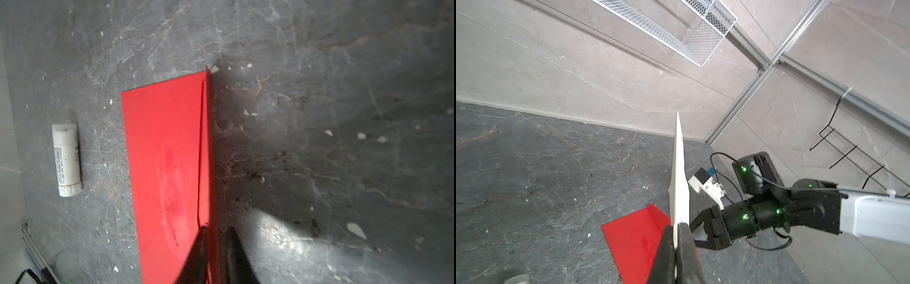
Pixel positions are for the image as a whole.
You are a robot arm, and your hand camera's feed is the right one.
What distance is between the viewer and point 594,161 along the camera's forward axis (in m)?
0.436

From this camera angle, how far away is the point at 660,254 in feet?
0.228

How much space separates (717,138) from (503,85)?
2.655ft

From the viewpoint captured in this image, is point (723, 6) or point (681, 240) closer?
point (681, 240)

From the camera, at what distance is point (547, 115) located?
0.462 meters

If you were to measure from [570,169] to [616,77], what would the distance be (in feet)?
0.844

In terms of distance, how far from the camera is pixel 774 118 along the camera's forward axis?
777 millimetres

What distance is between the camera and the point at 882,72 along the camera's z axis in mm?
573

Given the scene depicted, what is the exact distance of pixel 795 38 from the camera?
732mm

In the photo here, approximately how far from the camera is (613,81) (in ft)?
1.657

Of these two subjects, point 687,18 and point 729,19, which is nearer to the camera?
point 729,19

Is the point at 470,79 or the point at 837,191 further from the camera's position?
the point at 470,79

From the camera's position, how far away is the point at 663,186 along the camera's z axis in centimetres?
51.8

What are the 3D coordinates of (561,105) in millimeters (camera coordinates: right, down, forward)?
(-322, -93, 474)

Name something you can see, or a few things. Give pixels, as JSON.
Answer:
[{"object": "letter", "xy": [680, 192]}]

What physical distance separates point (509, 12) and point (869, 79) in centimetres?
94.6

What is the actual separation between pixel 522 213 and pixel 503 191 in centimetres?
4.6

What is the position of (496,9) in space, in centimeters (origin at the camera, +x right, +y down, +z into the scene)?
(-33.5, -22.2, 30.5)
